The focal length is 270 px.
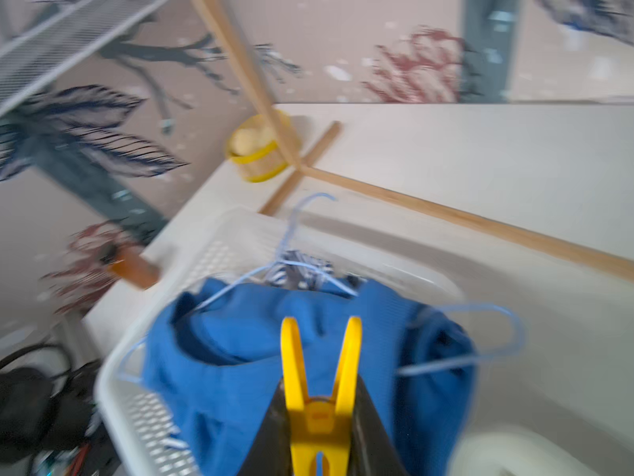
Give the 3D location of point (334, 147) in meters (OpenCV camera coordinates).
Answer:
(0.037, -0.183, 0.575)

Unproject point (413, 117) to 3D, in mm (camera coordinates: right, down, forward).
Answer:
(191, -223, 527)

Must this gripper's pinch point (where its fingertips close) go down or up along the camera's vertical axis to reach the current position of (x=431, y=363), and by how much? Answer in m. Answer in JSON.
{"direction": "down", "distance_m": 0.027}

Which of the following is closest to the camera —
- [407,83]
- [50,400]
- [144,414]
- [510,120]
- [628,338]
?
[628,338]

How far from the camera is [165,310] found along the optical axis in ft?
0.933

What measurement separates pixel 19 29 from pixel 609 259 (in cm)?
91.1

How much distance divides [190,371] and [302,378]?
0.626ft

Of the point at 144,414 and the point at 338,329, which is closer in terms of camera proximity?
the point at 338,329

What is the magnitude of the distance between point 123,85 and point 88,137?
0.422 feet

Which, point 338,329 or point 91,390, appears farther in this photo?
point 91,390

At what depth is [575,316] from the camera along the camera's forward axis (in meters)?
0.265

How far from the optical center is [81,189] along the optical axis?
578 millimetres

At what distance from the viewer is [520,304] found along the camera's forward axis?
28.8 cm

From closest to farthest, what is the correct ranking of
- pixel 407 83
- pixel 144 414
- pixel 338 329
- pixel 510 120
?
pixel 338 329, pixel 144 414, pixel 510 120, pixel 407 83

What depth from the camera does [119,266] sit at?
0.494 meters

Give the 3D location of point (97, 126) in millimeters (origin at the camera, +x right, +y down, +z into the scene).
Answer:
(-472, -224, 570)

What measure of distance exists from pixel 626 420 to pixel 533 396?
60 mm

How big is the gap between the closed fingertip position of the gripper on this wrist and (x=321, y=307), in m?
0.140

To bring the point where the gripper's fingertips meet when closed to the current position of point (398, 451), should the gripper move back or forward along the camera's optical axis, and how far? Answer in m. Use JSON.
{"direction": "forward", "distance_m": 0.061}

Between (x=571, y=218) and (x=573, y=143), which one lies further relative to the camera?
(x=573, y=143)

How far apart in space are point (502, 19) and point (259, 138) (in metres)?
0.474

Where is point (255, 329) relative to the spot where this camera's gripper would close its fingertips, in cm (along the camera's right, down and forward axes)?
(-5.7, 2.7, 14.7)

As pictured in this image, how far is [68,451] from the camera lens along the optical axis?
0.377 meters

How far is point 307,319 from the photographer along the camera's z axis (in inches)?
8.99

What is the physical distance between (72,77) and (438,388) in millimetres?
765

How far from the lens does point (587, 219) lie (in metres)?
0.307

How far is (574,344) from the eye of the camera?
0.253 m
